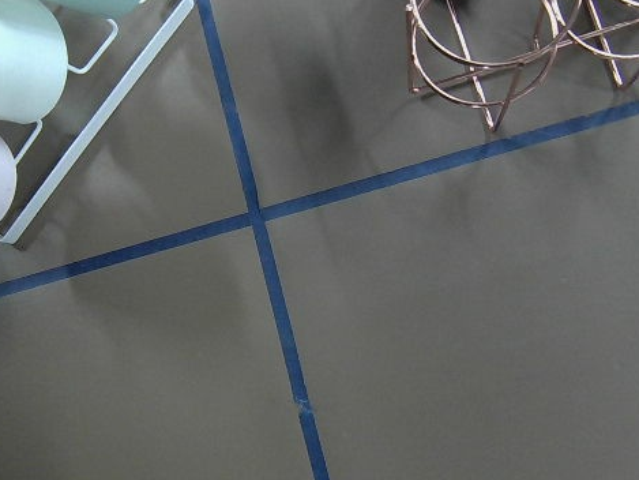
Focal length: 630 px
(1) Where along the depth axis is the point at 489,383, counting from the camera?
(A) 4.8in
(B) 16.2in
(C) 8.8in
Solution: B
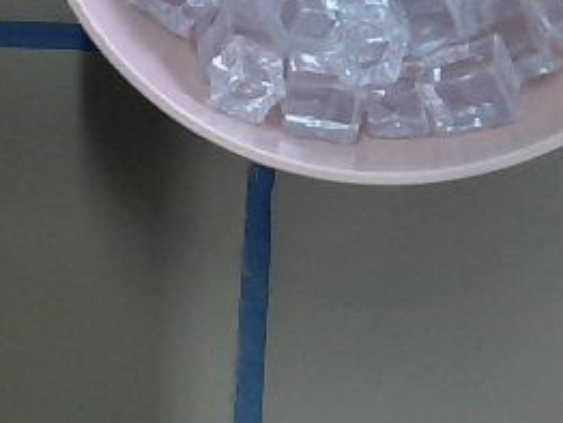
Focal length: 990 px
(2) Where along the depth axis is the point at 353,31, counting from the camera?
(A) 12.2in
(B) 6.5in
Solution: A
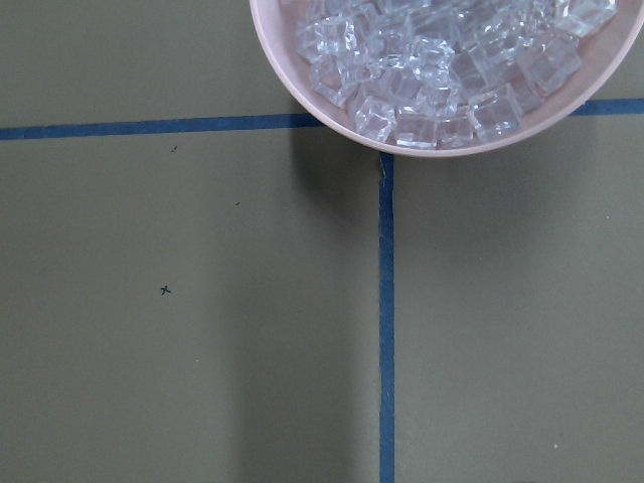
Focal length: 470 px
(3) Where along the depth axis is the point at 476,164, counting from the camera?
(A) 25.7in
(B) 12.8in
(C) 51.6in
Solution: B
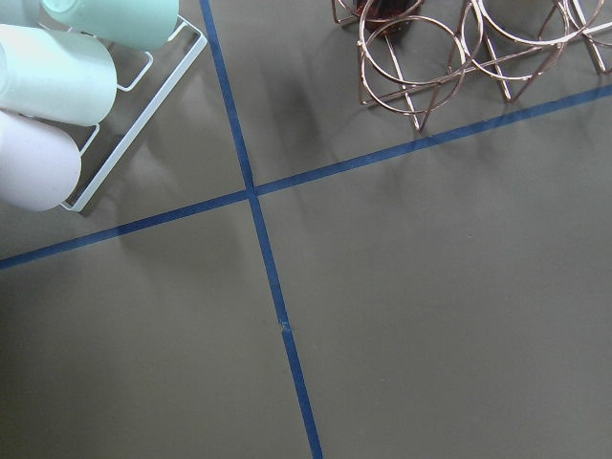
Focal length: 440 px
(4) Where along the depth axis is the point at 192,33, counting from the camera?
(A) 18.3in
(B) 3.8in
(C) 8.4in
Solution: A
